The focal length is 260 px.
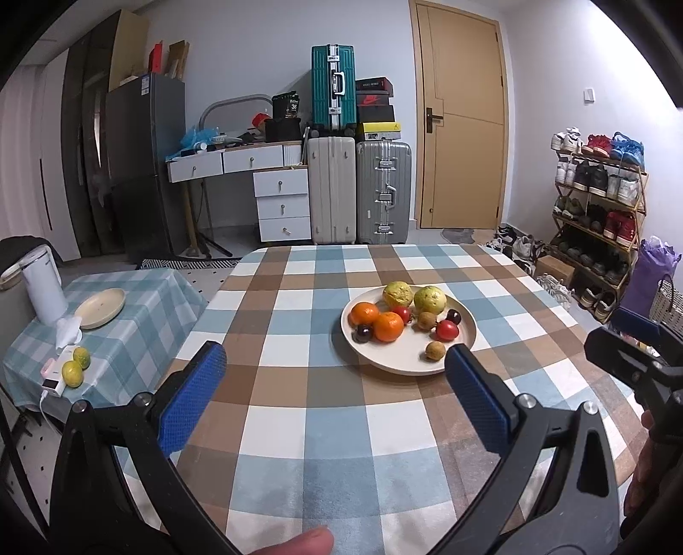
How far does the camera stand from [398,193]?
160.3 centimetres

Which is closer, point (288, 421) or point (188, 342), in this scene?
point (288, 421)

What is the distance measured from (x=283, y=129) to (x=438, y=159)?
1329mm

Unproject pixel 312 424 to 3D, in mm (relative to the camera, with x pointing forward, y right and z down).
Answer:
(241, -24, 164)

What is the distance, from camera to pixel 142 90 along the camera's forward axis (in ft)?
3.715

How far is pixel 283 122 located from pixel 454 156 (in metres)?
1.480

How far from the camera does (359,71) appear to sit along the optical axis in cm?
165.4

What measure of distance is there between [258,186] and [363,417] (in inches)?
61.89

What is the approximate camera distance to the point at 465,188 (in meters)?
2.131

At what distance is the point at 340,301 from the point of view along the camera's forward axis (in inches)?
17.85

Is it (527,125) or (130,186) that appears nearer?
(130,186)

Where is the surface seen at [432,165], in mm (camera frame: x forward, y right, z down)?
(2029, 836, -883)

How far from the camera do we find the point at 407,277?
0.527 metres

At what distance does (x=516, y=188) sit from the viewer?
2.002 metres

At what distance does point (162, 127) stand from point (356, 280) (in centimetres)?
185.9

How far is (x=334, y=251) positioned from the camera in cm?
65.4

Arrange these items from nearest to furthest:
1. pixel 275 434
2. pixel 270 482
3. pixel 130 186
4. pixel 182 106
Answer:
pixel 270 482, pixel 275 434, pixel 130 186, pixel 182 106
